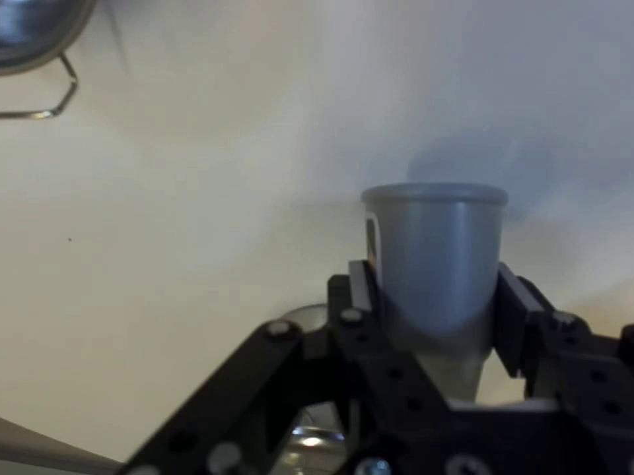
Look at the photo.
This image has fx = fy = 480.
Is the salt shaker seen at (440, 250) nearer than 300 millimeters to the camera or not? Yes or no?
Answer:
Yes
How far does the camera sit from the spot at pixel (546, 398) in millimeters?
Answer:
It's 107 millimeters away.
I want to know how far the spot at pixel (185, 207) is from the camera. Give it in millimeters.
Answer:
211 millimeters, roughly.
